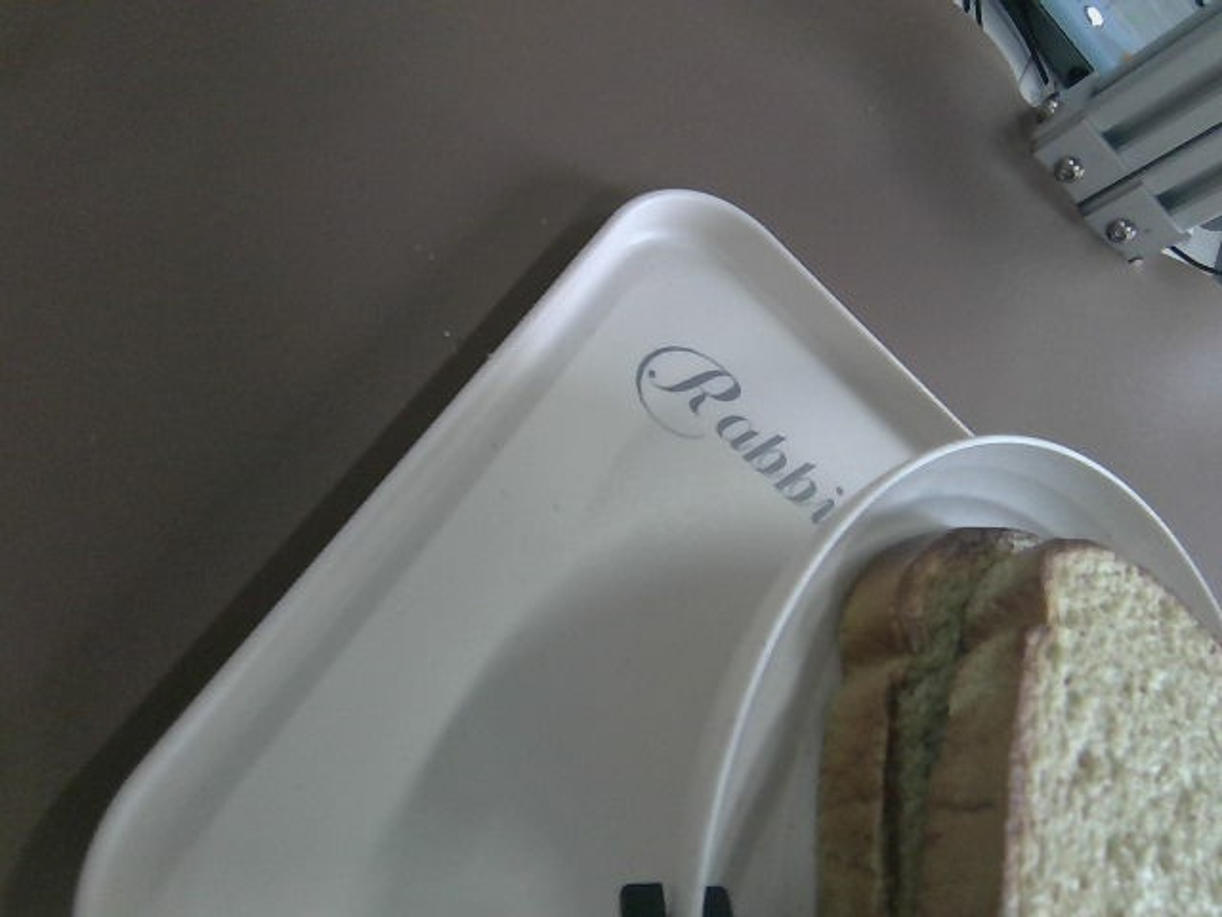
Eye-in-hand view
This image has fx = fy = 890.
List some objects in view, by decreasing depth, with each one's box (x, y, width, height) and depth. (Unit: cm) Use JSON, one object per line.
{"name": "white tray", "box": [76, 191, 890, 726], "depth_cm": 18.4}
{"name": "bread slice", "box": [819, 529, 216, 388], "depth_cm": 17.5}
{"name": "bread slice", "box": [918, 541, 304, 376], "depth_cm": 14.7}

